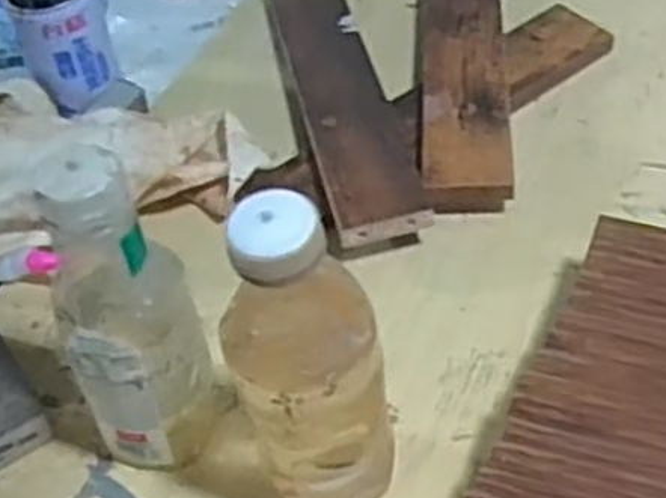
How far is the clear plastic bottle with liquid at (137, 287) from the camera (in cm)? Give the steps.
Edge pixels: (78, 145), (170, 468)
True span: about 16.8 cm
Span in pixels = sqrt((170 - 78)^2 + (468 - 145)^2) = 336 px
Focal length: about 1080 px
Distance = focal length * true span / span in pixels = 1080 * 16.8 / 336 = 54.0 cm
